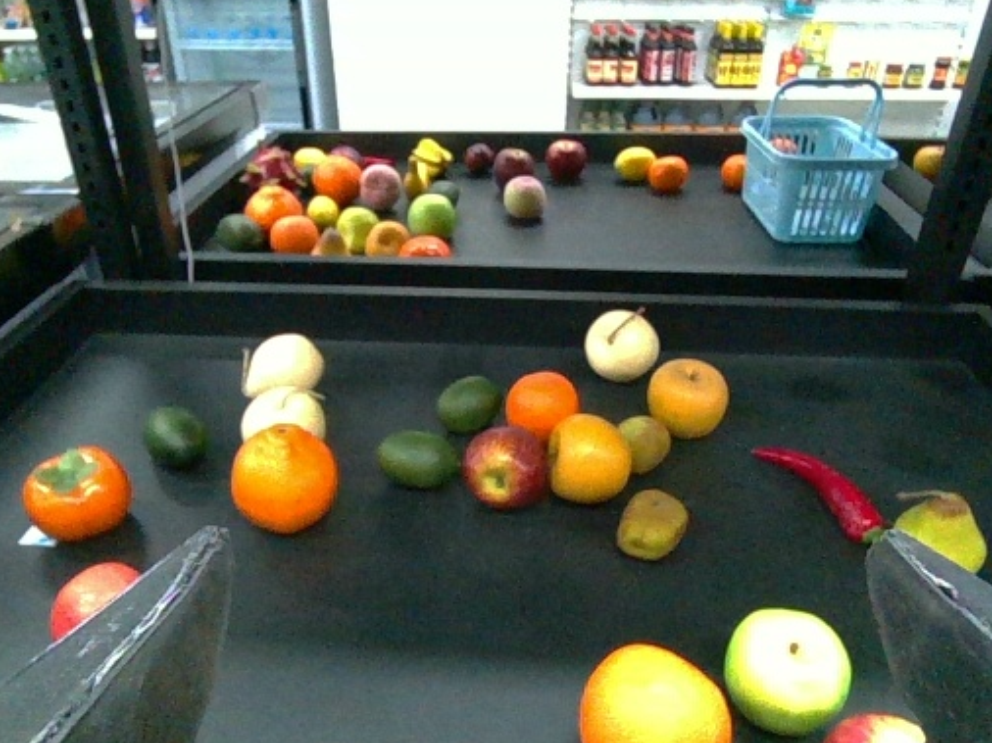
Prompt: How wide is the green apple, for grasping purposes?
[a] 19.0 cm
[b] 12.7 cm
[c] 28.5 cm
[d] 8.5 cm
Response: [d]

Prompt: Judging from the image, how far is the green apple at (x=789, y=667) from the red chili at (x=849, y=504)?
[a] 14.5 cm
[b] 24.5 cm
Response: [b]

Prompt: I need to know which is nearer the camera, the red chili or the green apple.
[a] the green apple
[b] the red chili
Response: [a]

